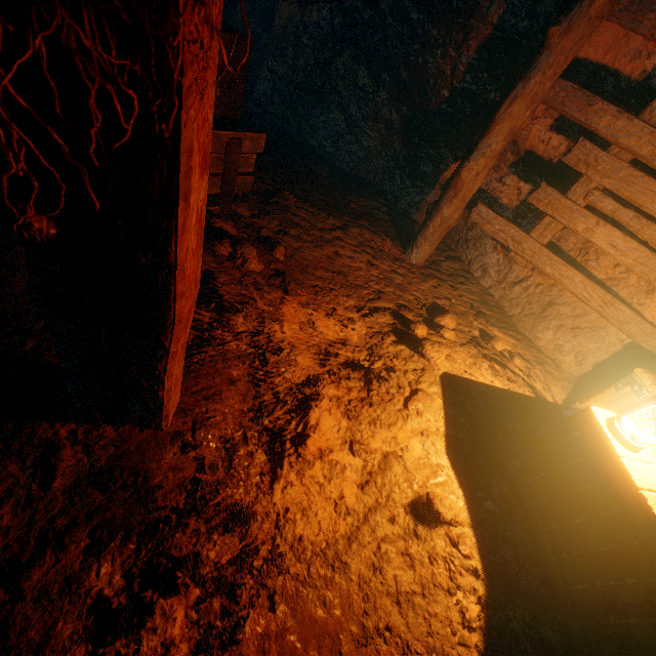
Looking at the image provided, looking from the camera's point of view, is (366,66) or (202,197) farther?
(366,66)

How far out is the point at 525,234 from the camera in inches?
158

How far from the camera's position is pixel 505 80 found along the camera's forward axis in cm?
387

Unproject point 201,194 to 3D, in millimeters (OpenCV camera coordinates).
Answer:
(-397, -420, 1029)

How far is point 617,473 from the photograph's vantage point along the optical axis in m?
2.00

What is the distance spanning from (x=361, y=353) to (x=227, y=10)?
20.4 ft

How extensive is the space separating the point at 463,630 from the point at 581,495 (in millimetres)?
1135

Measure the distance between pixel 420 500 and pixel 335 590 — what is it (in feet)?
2.57

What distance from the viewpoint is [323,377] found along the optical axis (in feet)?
9.05

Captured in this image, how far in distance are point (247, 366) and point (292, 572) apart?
1.37 meters

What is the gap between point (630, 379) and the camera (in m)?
2.96

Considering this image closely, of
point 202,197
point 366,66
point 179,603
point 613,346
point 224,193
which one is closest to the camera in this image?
point 202,197

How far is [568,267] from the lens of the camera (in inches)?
152

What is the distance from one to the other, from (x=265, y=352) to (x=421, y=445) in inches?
57.8

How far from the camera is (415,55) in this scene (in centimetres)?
455

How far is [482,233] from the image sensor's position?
4.96 m

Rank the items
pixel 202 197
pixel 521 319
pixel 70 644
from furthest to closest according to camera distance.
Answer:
pixel 521 319 → pixel 70 644 → pixel 202 197

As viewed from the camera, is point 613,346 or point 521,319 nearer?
point 613,346

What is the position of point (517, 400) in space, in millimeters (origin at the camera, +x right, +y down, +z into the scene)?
(1909, 729, 3311)

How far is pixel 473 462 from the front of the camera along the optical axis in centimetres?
269

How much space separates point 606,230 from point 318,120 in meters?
4.61

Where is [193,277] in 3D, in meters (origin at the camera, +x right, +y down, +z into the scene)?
(-0.50, -0.19, 1.22)
